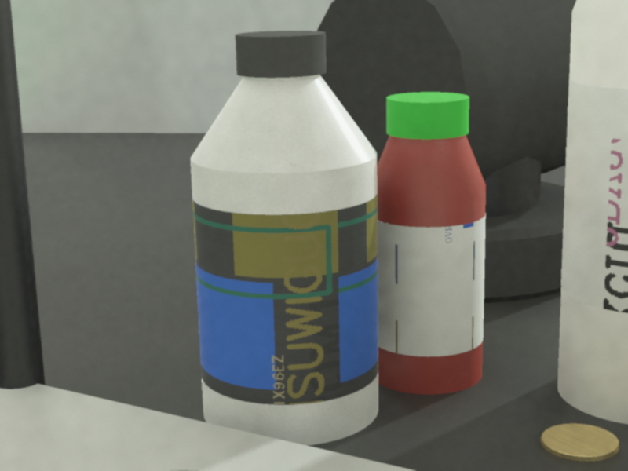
The bottle located at (429, 247) has a depth from the camera of 38.2 centimeters.
Of point (403, 253) and point (536, 160), the one with the larger depth is point (536, 160).
Point (450, 78) sits 46.8 centimeters from the camera.
The image puts the coin located at (580, 442) at a depth of 35.0 centimeters.
The camera is separated from point (4, 265) by 36.9 centimeters.
Depth comparison of point (66, 381) and point (246, 239): the farther is point (66, 381).
